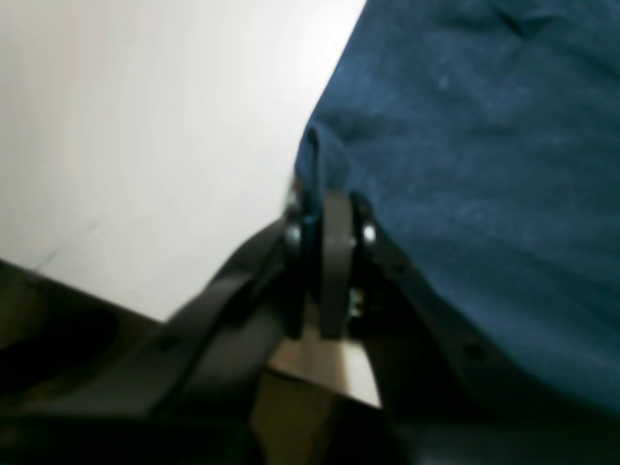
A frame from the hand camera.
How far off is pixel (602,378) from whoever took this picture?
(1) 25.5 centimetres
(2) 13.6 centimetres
2

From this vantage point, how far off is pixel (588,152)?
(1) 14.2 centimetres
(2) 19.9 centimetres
1

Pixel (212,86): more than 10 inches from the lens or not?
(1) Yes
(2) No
2

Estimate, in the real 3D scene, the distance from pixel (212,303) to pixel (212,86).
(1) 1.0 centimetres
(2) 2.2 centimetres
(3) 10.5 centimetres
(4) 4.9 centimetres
3

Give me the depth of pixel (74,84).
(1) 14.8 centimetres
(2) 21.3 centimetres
1

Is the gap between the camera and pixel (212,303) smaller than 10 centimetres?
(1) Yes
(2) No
1

